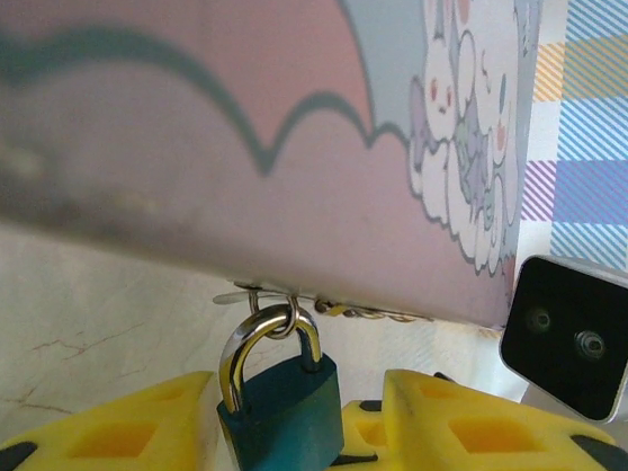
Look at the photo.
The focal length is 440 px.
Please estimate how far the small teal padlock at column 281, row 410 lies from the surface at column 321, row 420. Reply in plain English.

About 1.2 cm, straight-line.

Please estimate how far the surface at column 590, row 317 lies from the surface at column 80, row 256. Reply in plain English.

About 14.1 cm, straight-line.

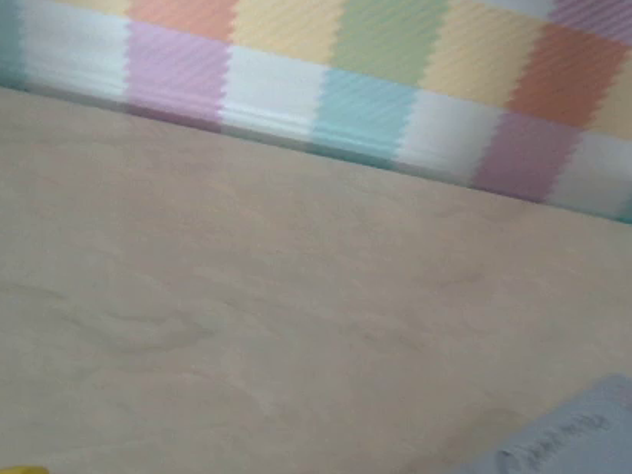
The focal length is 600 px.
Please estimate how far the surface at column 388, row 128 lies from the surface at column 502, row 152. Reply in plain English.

About 12.0 cm, straight-line.

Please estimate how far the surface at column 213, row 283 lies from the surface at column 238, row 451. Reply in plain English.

About 13.1 cm, straight-line.

